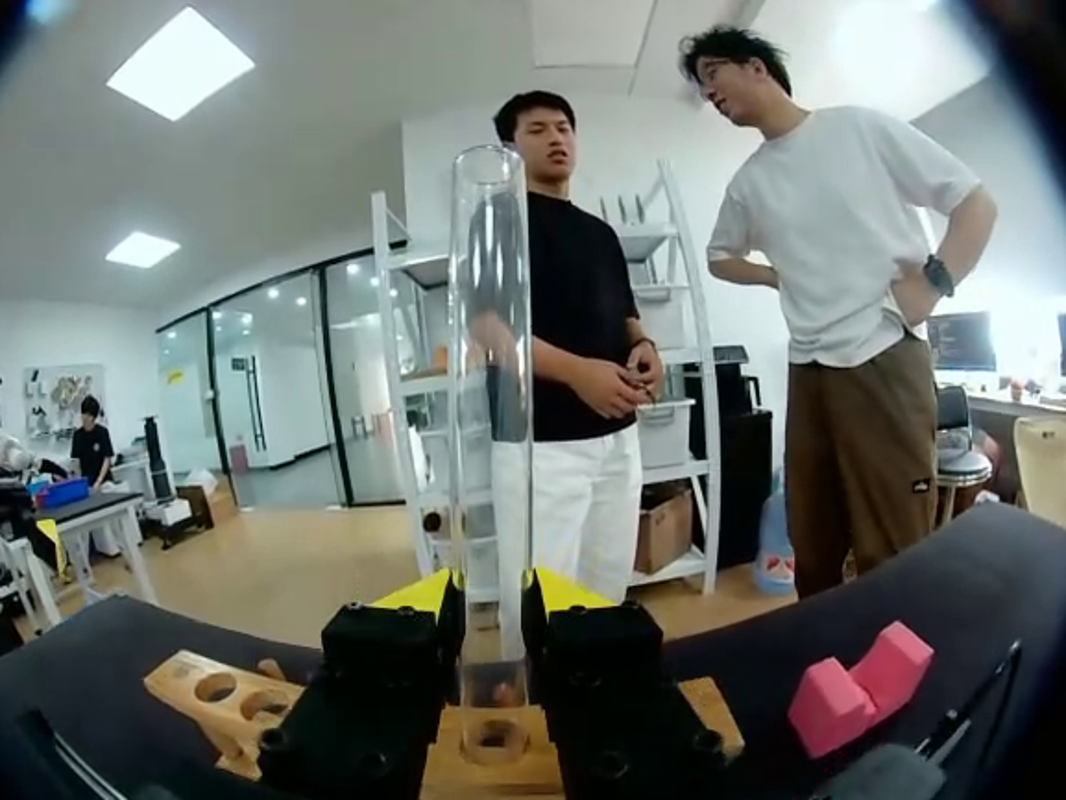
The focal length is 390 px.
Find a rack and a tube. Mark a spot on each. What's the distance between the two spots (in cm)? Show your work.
Rack: pixel (420, 266), depth ≈ 138.9 cm
Tube: pixel (488, 411), depth ≈ 9.5 cm
Offset in the image plane ≈ 70.2 cm
Depth offset = 138.9 - 9.5 = 129.4 cm
Total distance = √(offset in the image plane² + depth offset²) = √(70.2² + 129.4²) = 147.2 cm
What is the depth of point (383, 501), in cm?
335.0
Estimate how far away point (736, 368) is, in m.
1.589
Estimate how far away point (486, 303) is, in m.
0.096
